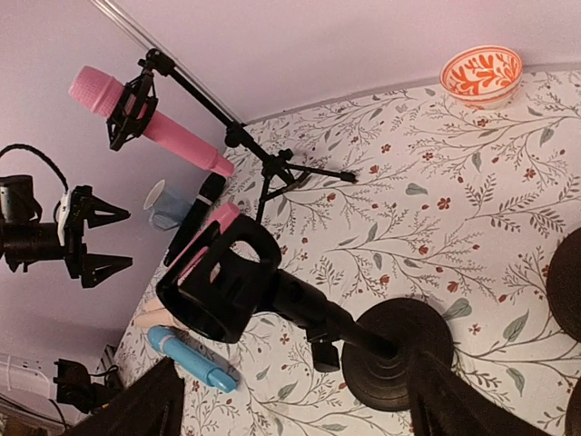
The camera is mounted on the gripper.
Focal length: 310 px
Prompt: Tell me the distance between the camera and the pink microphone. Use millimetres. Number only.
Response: 257

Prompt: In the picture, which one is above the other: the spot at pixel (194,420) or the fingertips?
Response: The fingertips

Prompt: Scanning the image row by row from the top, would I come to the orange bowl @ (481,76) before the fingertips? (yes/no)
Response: Yes

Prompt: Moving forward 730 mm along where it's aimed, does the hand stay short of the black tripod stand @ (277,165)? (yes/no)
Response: No

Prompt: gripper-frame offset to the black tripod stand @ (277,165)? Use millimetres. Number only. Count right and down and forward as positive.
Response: (-21, 39, 385)

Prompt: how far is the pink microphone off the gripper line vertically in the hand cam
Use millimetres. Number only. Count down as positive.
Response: -95

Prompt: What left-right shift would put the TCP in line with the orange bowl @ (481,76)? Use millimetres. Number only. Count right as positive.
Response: 267

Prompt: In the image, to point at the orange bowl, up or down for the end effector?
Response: up

